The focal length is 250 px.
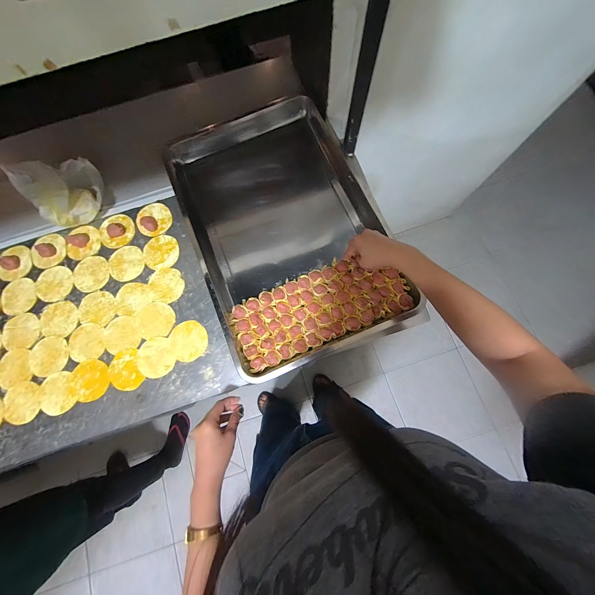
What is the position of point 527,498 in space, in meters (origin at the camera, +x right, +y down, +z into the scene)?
(0.146, 0.128, 0.159)

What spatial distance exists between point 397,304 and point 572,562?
393 mm

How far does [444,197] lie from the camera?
4.281 feet

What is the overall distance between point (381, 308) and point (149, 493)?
4.755 feet

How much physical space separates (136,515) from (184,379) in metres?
1.22

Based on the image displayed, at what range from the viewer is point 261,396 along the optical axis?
1.26 metres

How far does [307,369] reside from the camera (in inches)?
50.53

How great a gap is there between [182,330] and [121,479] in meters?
0.98

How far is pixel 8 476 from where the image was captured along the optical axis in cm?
105.0

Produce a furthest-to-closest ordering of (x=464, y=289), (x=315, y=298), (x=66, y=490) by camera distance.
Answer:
1. (x=66, y=490)
2. (x=315, y=298)
3. (x=464, y=289)

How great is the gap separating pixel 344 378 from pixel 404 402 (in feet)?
1.03

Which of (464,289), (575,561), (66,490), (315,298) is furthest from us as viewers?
(66,490)

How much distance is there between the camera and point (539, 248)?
158.9 centimetres

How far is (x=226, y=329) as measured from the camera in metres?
0.49

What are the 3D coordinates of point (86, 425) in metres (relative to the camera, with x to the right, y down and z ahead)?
(-0.430, 0.260, 0.510)

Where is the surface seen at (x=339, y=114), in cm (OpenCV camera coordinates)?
(9.8, -42.6, 58.6)

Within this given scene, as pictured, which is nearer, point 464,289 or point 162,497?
point 464,289

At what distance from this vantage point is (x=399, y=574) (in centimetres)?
14.9

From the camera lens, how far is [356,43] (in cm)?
45.5

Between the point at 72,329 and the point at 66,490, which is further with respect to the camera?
the point at 66,490

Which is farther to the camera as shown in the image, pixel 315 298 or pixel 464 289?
pixel 315 298

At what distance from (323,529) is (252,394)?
3.713ft

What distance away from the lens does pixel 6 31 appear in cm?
48.9
